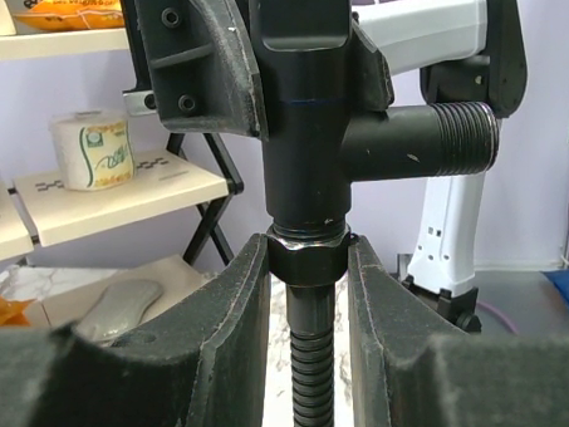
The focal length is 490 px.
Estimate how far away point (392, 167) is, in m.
0.130
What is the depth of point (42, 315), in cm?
73.5
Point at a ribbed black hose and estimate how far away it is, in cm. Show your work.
Pixel: (310, 351)
Opposite edges: (293, 403), (332, 403)
Span in pixels = 332 - 293 = 39 px
Real span ≈ 1.2 cm
Distance = focal length * real span / span in pixels = 490 * 1.2 / 39 = 15.1 cm
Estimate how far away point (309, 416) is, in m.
0.152
